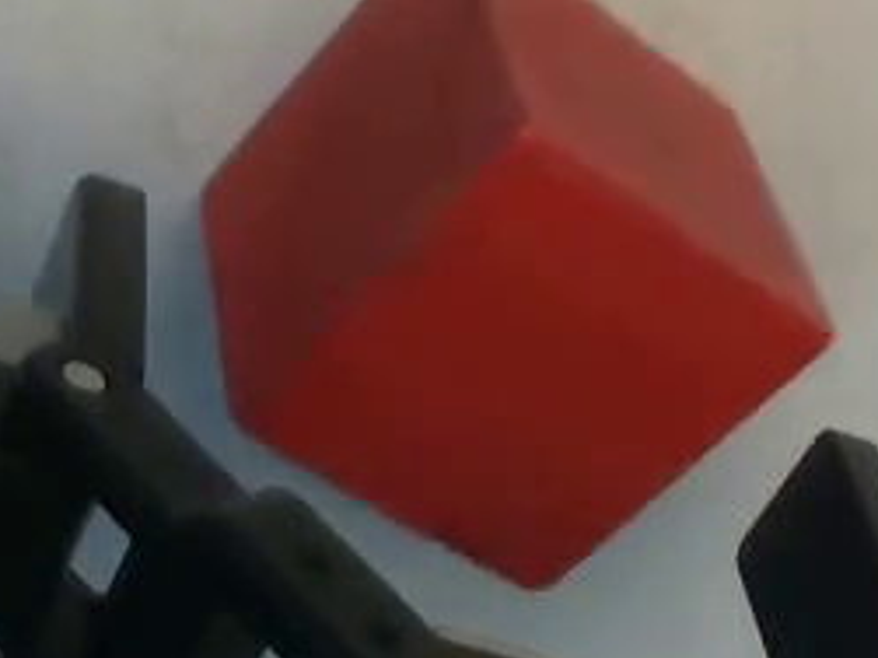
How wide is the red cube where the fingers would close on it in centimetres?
7
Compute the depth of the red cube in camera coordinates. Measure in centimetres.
23
